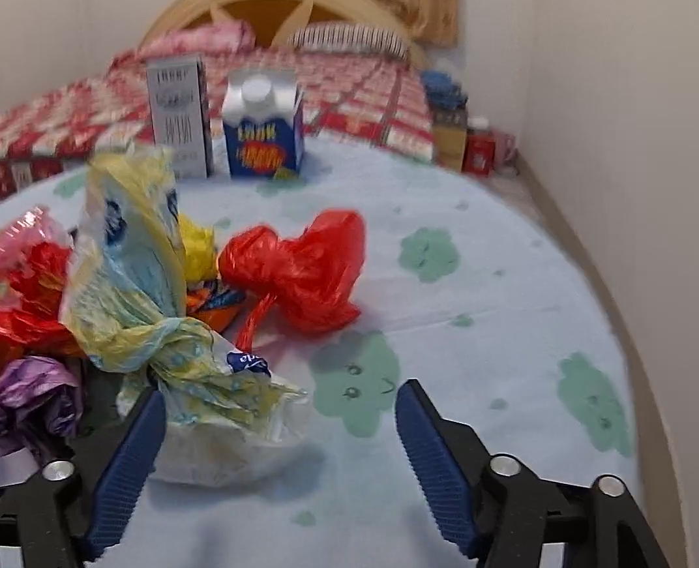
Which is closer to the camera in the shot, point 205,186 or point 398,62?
point 205,186

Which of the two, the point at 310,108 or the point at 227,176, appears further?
the point at 310,108

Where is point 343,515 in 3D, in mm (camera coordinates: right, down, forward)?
(1, 87, 135)

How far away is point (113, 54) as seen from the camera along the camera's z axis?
224.2cm

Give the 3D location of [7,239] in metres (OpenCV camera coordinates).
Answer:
(-0.163, -0.023, 0.142)

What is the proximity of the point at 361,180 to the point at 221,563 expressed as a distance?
1.129 feet

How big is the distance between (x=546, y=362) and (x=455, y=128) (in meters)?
2.055

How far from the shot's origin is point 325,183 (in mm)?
380

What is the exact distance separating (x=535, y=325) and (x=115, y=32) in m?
3.190

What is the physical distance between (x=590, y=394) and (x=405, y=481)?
114 millimetres

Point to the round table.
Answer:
[477,315]

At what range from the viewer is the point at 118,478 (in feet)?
0.221

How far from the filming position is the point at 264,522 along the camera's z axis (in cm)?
13.0

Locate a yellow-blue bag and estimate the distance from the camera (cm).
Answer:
(145, 302), 12.8 cm

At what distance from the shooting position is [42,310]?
0.138 m

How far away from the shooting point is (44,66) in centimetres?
186.1

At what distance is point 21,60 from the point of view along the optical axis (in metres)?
1.653

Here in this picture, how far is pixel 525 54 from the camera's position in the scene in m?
2.013

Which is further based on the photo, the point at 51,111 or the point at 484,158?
the point at 484,158
